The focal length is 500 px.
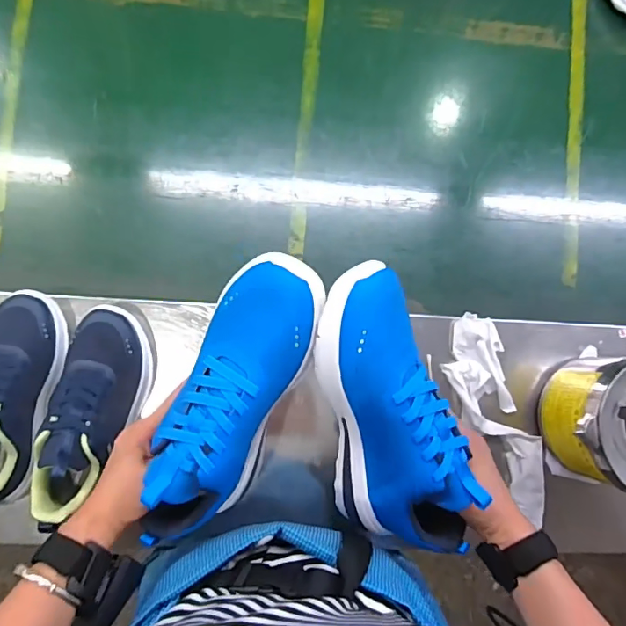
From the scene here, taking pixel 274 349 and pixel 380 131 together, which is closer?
pixel 274 349

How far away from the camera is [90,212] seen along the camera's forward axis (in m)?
0.582

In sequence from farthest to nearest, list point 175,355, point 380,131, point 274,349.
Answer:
point 380,131 > point 175,355 > point 274,349

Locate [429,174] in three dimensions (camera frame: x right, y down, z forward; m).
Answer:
(0.147, -0.174, 0.626)

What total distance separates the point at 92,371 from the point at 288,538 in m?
0.242

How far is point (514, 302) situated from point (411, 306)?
13.7cm

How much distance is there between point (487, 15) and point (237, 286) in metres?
0.525

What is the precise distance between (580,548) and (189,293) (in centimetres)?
57.1

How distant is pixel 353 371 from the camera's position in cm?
38.9

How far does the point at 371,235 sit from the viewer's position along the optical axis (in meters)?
0.613

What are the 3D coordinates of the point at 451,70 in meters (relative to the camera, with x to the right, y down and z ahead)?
(0.177, -0.310, 0.637)

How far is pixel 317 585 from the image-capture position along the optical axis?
15.55 inches

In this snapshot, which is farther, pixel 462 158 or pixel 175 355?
pixel 462 158

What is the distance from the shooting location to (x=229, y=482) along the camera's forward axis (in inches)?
17.17

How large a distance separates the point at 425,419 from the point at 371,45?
482mm

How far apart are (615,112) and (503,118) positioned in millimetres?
155

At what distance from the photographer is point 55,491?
18.97 inches

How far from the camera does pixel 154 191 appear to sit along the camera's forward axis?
0.587m

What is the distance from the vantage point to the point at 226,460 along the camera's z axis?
1.304 ft

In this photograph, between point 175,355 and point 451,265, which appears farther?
point 451,265

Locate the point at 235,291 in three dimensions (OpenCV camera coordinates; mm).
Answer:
(-63, -18, 406)

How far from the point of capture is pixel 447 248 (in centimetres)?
62.5

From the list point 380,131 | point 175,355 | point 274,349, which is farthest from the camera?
point 380,131
